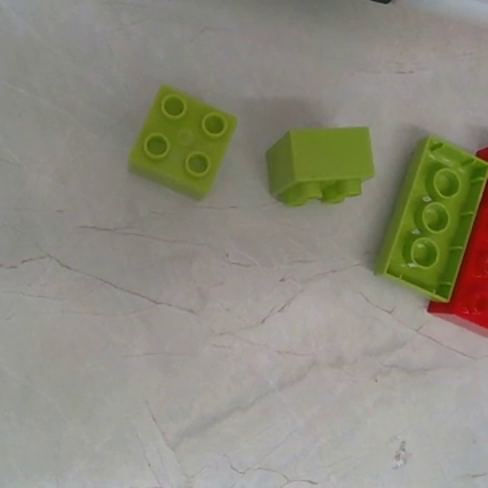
Operator: To keep a tool well away from the lime green lego at pixel (x=428, y=231), on which side of the square lime brick at pixel (x=324, y=164) should it wait, left or right in the image?
Robot: left
Operator: If the image's left-right axis were reversed, which side of the square lime brick at pixel (x=324, y=164) would the lime green lego at pixel (x=428, y=231) be on: right or left?
Robot: left
